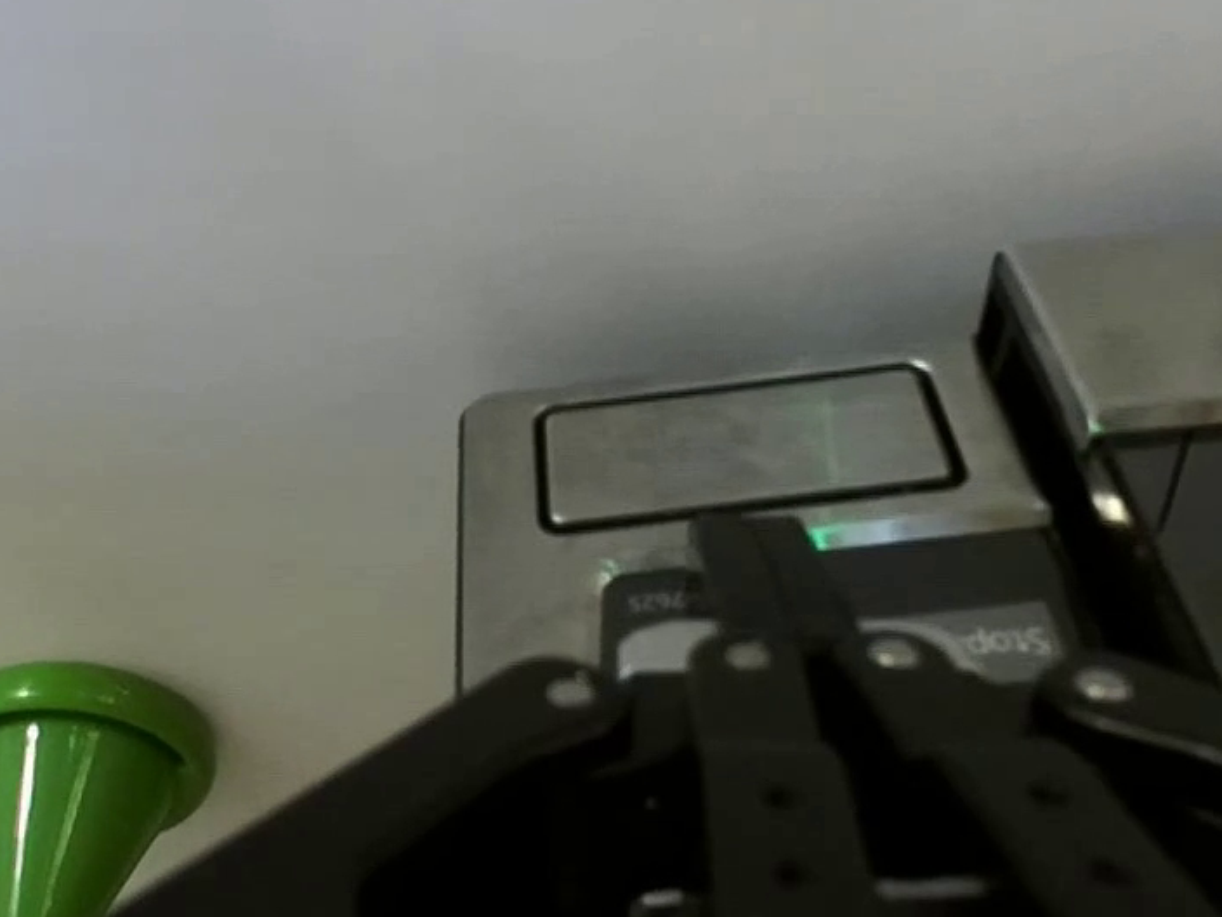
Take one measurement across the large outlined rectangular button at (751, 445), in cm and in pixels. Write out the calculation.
Physical span ≈ 6.3 cm
Endpoints: (536, 471), (946, 422)
Apparent span = √((946 − 536)² + (471 − 422)²) = 413 px
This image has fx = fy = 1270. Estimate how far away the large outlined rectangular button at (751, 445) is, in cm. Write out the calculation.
Distance from the camera = focal length × physical span / apparent span = 1270 × 6.3 / 413 = 19.4 cm
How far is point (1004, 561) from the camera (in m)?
0.175
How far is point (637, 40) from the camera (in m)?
0.202
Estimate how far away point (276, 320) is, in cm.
24.0
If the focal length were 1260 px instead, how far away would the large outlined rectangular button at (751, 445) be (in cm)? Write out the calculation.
Distance from the camera = focal length × physical span / apparent span = 1260 × 6.3 / 413 = 19.2 cm
